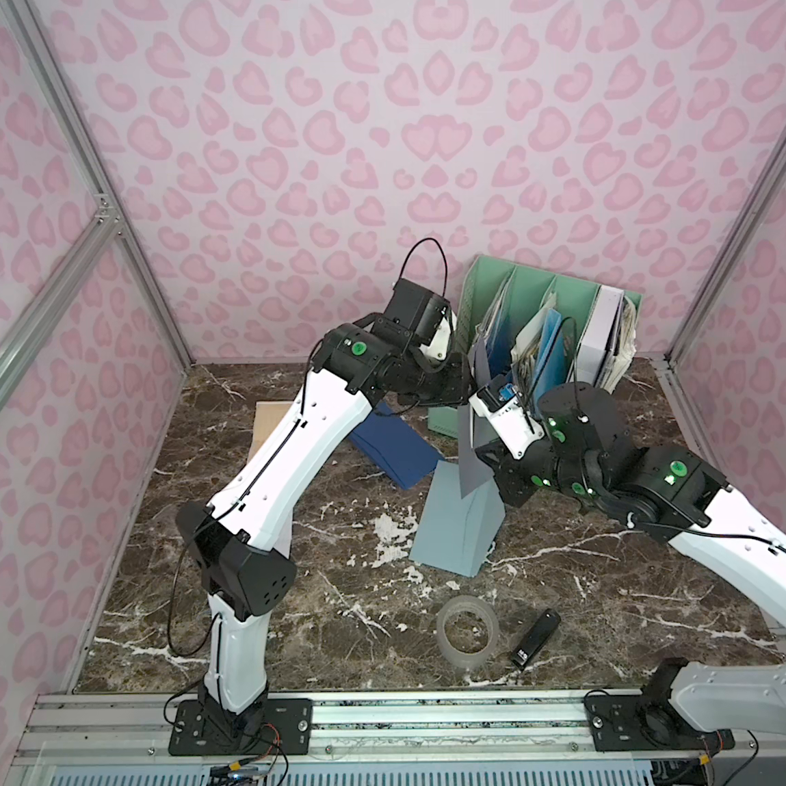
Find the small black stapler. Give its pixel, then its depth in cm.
(538, 635), 80.9 cm
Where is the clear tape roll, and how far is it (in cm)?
(468, 627), 84.5 cm
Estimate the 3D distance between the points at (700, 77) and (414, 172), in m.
0.482
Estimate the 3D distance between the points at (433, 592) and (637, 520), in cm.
49.9
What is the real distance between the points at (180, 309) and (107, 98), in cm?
43.4
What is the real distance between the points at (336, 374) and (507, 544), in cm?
57.2
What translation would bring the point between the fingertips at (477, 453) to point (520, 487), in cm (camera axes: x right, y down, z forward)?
3.8, 3.1, -9.1
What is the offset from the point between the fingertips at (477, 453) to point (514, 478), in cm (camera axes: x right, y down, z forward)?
2.8, 2.0, -9.8
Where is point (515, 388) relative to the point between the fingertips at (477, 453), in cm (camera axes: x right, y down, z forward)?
2.2, -8.5, -13.2
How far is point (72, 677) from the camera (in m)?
0.843
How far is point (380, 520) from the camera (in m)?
0.969
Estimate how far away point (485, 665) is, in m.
0.803
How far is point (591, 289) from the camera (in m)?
0.979
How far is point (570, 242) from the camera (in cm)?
104.7
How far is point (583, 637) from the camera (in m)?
0.834
